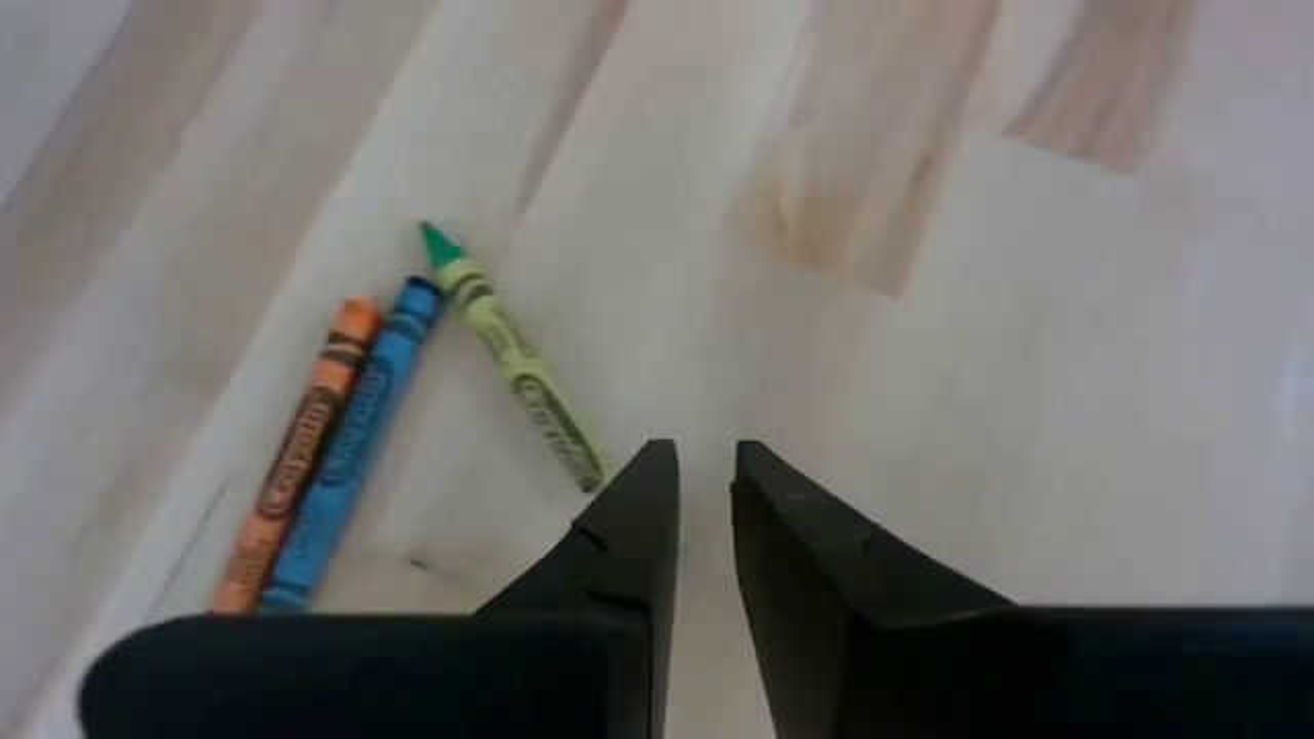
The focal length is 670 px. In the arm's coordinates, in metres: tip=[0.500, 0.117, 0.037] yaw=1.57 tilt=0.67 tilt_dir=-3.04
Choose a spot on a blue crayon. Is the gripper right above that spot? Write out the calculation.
Blue crayon: at (384, 376)
Spot straight below the gripper: (714, 500)
Gap right in the picture ≈ -0.069 m
Gap up in the picture ≈ 0.025 m
Picture right, in the arm's axes = (cos(yaw), sin(yaw)) = (cos(1.57), sin(1.57)) = (0.001, 1.000)
Picture up, in the arm's axes = (-sin(yaw), cos(yaw)) = (-1.000, 0.001)
Move = gap right × picture right + gap up × picture up = -0.069 × (0.001, 1.000) + 0.025 × (-1.000, 0.001) = (-0.025, -0.069) m
Goal = tip + move = (0.500, 0.117) + (-0.025, -0.069) = (0.475, 0.048) m
Length of the move = √((-0.025)² + (-0.069)²) = 0.073 m
Lined up (within 0.02 m)? 0.073 ≥ 0.02, so no
